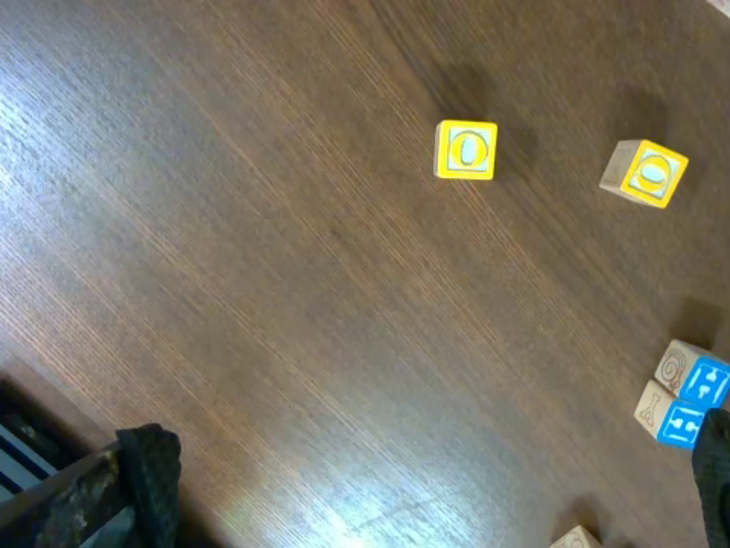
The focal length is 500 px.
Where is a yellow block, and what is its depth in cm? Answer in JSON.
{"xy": [467, 139], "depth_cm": 26.6}
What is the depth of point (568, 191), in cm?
30.7
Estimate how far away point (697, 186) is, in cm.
31.1
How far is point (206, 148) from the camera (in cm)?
28.8
